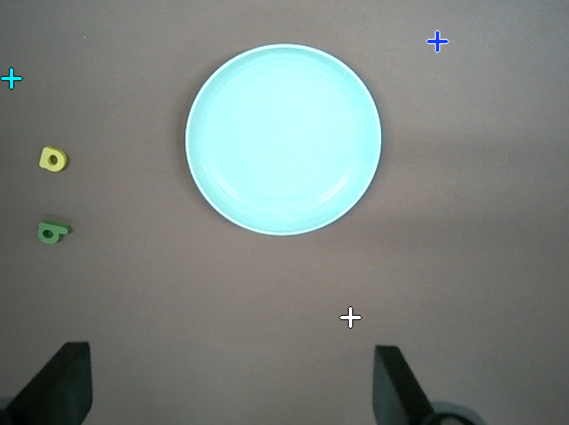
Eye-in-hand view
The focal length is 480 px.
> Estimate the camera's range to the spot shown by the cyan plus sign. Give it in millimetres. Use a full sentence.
The spot shown by the cyan plus sign lies at roughly 475 mm from the camera.
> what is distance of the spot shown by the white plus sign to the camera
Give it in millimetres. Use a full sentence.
In camera coordinates, the spot shown by the white plus sign has a depth of 593 mm.
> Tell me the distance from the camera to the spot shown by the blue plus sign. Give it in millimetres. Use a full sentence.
In camera coordinates, the spot shown by the blue plus sign has a depth of 483 mm.
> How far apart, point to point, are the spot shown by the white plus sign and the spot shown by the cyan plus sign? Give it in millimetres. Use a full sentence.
The real-world distance between the spot shown by the white plus sign and the spot shown by the cyan plus sign is approximately 461 mm.
